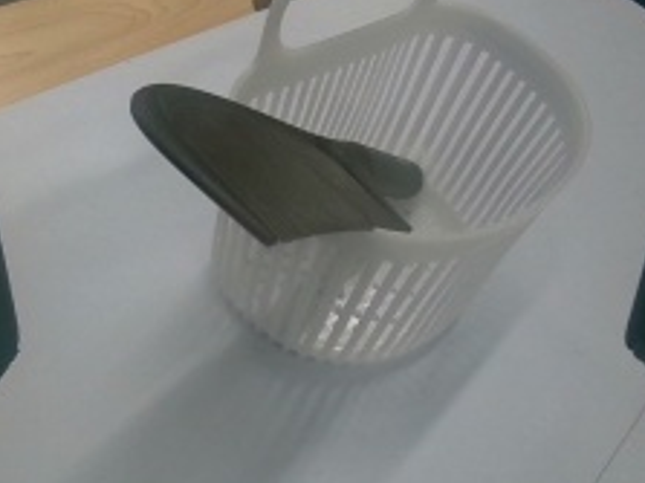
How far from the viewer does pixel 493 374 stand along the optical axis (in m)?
0.270

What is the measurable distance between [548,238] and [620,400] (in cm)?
9.0

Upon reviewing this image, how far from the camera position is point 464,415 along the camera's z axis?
0.834 feet

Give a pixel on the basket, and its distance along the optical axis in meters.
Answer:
(478, 154), 0.285 meters

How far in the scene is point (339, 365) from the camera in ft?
0.831

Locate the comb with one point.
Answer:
(273, 166)

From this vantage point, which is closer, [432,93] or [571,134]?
[571,134]

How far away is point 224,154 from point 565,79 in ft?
0.555

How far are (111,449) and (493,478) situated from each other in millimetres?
143

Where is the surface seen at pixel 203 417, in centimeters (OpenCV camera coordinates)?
(-4.4, 6.5, 22.5)

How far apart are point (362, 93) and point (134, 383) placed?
146 mm

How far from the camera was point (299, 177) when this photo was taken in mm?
156

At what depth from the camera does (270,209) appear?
12.1 cm

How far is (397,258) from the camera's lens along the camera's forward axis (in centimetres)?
18.4

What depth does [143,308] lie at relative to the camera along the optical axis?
0.247m

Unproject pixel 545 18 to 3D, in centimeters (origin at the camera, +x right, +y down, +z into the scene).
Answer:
(16.1, -16.2, 48.0)

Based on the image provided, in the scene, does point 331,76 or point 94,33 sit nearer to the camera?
point 331,76

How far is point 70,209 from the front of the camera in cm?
26.7

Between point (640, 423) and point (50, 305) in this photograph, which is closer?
point (50, 305)
